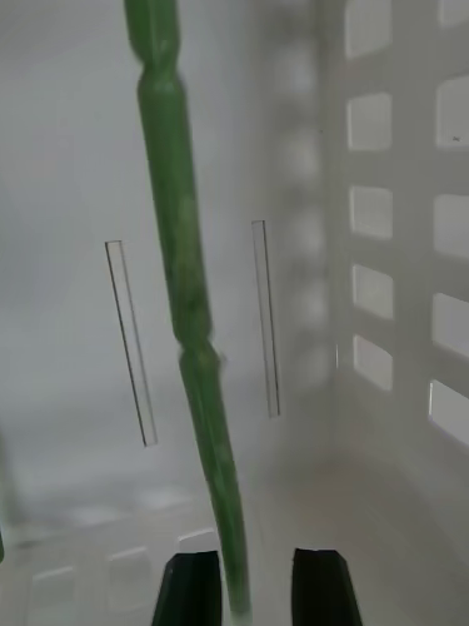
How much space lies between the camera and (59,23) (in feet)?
0.448

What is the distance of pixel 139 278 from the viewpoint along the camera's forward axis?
0.536ft

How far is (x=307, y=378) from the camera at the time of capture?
191 mm

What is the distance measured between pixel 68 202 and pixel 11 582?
0.133 metres

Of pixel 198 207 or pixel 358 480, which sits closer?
pixel 198 207

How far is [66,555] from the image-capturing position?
0.179m

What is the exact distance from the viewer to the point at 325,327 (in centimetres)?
18.7

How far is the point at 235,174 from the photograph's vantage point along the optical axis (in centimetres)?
16.1

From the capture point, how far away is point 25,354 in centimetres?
16.1

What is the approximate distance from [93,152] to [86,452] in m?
0.103

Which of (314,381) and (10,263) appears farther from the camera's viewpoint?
(314,381)

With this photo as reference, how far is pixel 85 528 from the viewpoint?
18.5 centimetres

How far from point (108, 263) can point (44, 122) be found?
45mm

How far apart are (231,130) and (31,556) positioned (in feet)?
0.542

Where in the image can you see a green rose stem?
(185,297)

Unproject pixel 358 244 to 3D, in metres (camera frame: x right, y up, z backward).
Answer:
(0.041, 0.023, -0.162)

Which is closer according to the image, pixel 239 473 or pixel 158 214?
pixel 158 214

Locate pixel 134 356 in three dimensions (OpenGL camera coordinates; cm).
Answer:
(-3.4, -1.5, -17.1)
